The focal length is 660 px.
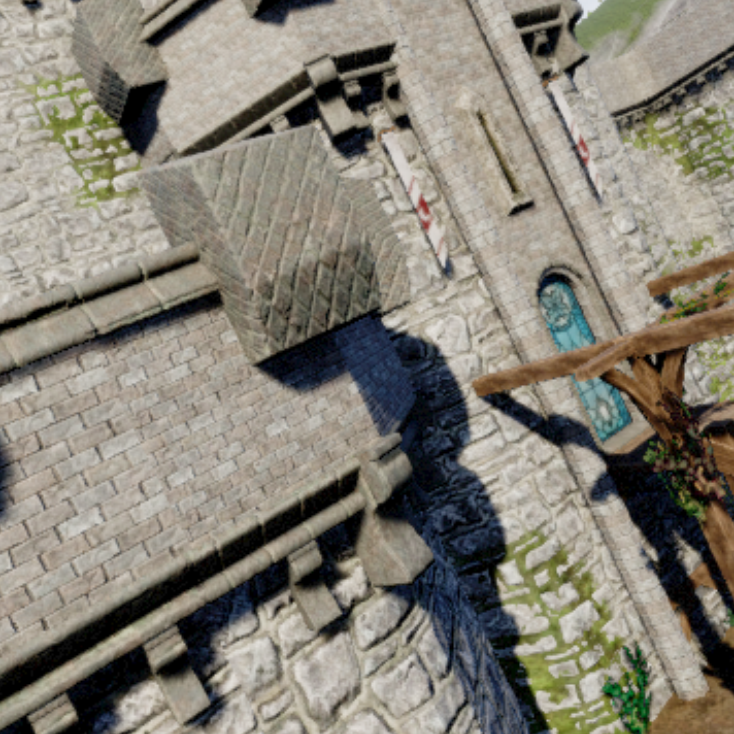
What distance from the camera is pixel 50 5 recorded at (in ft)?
45.9

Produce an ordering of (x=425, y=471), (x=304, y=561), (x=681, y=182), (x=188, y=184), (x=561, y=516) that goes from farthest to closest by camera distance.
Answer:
(x=681, y=182), (x=561, y=516), (x=425, y=471), (x=304, y=561), (x=188, y=184)

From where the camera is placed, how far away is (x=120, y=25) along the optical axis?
492 inches

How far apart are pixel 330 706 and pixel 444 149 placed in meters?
10.6

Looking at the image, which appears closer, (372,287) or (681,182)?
(372,287)

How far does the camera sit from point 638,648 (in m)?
13.6

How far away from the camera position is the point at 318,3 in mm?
12686

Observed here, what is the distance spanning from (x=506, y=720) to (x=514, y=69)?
1274cm

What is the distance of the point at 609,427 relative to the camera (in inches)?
598

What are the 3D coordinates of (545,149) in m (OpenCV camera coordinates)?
(3.70, -4.63, 15.19)

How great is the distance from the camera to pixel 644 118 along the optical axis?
37.8 m

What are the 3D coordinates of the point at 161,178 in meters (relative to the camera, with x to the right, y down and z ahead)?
(-1.94, -1.76, 6.08)

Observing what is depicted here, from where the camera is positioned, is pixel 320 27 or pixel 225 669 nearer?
pixel 225 669

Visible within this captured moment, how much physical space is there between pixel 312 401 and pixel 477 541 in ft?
26.5

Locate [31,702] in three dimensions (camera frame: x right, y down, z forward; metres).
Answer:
(-2.58, 2.59, 4.64)

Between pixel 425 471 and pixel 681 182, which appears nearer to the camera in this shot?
pixel 425 471

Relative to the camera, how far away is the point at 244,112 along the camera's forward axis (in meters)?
12.7

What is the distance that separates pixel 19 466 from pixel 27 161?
10480mm

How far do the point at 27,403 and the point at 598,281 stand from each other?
1312 centimetres

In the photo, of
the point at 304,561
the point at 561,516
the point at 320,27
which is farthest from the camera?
the point at 561,516

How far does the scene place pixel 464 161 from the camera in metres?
13.6

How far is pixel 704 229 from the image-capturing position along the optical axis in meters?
38.1

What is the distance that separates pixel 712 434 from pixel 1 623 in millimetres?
10917
